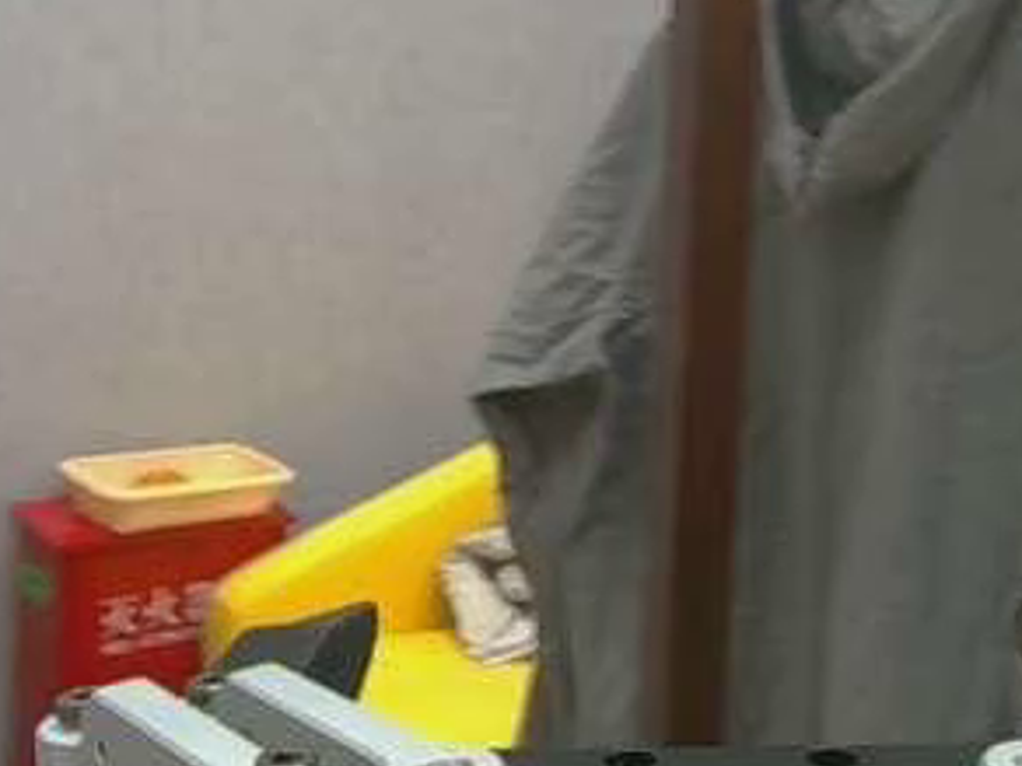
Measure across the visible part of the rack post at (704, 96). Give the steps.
Actual span ≈ 4.4 cm
Endpoints: (669, 95), (757, 99)
Span in pixels = √((757 - 669)² + (99 - 95)²) = 88 px
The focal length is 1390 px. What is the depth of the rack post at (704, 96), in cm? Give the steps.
Distance from the camera = focal length × actual span / span in pixels = 1390 × 4.4 / 88 = 69.5 cm
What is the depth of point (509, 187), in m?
2.479
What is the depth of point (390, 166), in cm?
232.0
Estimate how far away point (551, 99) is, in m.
2.516
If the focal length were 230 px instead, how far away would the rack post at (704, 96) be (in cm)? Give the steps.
Distance from the camera = focal length × actual span / span in pixels = 230 × 4.4 / 88 = 11.5 cm
